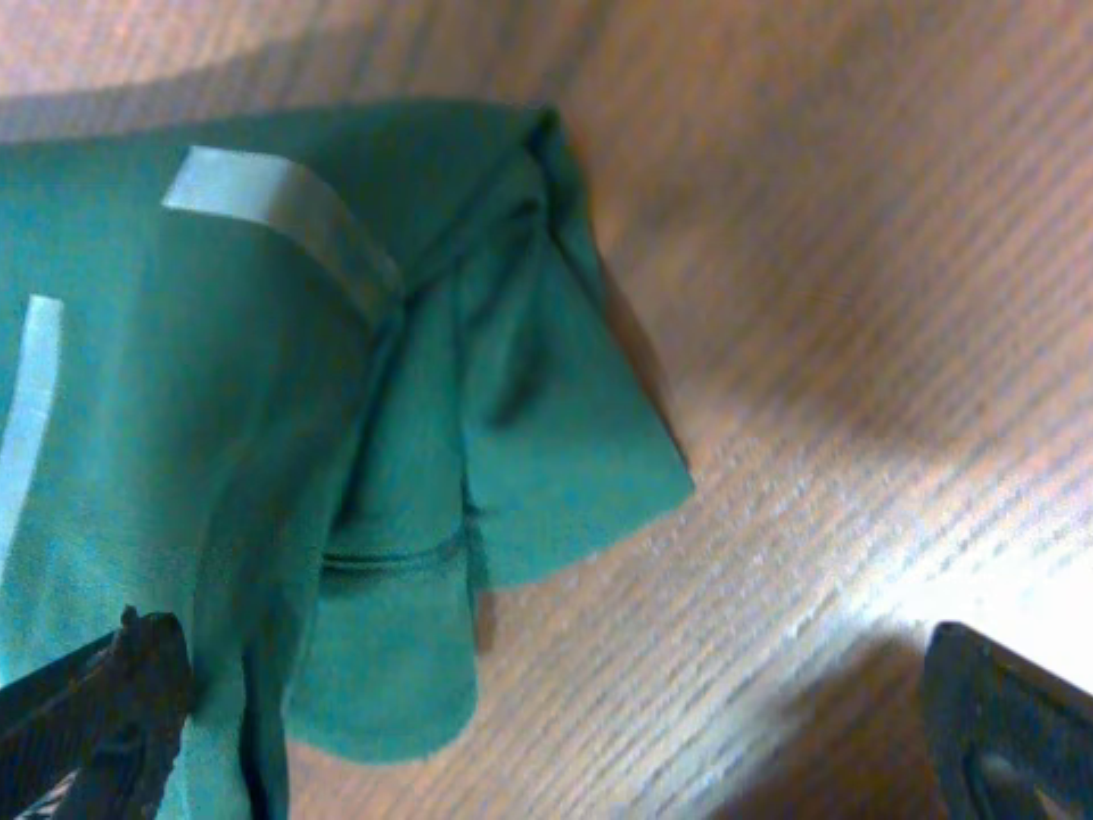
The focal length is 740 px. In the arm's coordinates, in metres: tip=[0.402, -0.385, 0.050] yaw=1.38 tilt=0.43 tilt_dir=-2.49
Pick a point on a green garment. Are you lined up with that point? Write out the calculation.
Green garment: pixel (401, 445)
Going straight down, the gripper lands at: (646, 544)
Offset right in the image: about -0.038 m
Offset up in the image: about 0.022 m
Image right, in the arm's axes = (cos(yaw), sin(yaw)) = (cos(1.38), sin(1.38)) = (0.190, 0.982)
Image up, in the arm's axes = (-sin(yaw), cos(yaw)) = (-0.982, 0.190)
Move = offset right * image right + offset up * image up = -0.038 * (0.190, 0.982) + 0.022 * (-0.982, 0.190) = (-0.029, -0.033) m
Target = tip + move = (0.402, -0.385) + (-0.029, -0.033) = (0.373, -0.418) m
Distance to move = sqrt((-0.029)^2 + (-0.033)^2) = 0.044 m
Lined up (within 0.02 m)? 0.044 >= 0.02, so no
